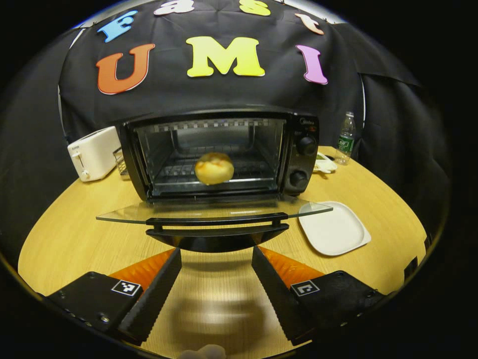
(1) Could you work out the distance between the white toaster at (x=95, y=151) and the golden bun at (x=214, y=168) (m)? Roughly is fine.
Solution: Roughly 0.37 metres in a straight line.
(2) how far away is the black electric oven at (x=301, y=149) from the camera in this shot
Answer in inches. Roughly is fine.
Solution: It's roughly 9 inches from the lens.
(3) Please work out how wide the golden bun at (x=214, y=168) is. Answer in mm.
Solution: My estimate is 62 millimetres.
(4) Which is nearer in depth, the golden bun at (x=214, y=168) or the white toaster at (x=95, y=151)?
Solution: Should be the golden bun.
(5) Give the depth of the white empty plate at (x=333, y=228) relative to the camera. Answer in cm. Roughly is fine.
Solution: It's roughly 22 centimetres from the lens.
